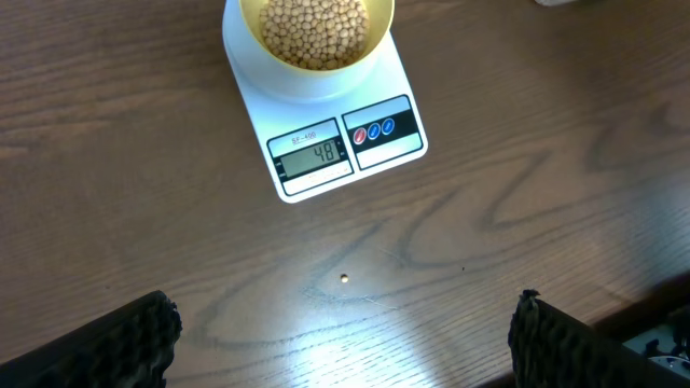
if the hand moves 620 mm straight ahead, does it still fall short of the scale at x=339, y=128
=> No
Is the gripper pointing at the scale at x=339, y=128 tightly enough, meaning within 40 mm?
=> Yes
